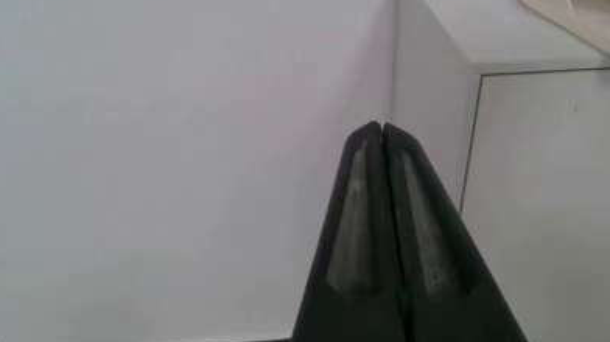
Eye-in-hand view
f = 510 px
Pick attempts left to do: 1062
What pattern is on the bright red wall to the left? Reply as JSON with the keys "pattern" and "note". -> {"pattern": null, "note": "The surface on the left is plain and white or pale grey, not bright red, and no pattern is visible."}
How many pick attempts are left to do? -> There are 1062 pick attempts left to do.
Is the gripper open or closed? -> The gripper is closed, with its two fingers together.
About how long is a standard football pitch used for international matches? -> It is usually about 100 to 110 metres long.
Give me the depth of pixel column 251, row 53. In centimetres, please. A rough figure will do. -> 58
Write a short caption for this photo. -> Wrist camera view near pale surfaces
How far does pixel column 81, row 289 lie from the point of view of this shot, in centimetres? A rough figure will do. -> 80
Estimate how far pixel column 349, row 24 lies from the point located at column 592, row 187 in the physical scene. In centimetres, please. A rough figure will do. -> 30
